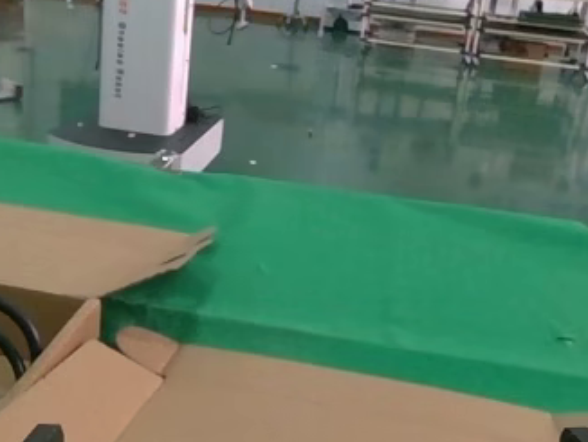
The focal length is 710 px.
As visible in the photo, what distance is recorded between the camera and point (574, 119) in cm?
468.0

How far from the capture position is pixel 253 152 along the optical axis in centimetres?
349.3

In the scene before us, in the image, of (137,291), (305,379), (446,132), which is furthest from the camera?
(446,132)

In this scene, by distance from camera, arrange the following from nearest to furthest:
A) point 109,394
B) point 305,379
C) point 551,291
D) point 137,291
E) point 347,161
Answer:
point 109,394
point 305,379
point 137,291
point 551,291
point 347,161

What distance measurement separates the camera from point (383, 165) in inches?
139.09

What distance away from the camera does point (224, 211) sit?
0.709m

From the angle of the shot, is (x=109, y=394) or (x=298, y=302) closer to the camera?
(x=109, y=394)

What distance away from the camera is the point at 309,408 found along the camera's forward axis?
1.425 ft

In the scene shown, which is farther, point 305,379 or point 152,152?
point 152,152

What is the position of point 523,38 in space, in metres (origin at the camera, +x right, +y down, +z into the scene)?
(1.962, -1.561, 6.009)

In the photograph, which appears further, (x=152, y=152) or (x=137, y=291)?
(x=152, y=152)

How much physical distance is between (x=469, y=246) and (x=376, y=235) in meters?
0.091

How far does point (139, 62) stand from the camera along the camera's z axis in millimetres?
2564

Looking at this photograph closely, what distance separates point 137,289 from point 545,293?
345 mm

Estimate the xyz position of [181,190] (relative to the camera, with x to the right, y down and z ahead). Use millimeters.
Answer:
(-121, -33, 751)

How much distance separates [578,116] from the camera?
4.793m

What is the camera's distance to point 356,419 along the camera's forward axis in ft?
1.416

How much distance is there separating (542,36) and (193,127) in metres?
4.110

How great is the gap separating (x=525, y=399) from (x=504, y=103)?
4723 millimetres

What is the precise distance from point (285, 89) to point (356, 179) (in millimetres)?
1604

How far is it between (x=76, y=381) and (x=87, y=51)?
5.240 m

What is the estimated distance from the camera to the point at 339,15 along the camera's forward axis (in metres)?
6.524

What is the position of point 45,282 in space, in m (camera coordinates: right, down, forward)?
(-0.163, 0.040, 0.461)
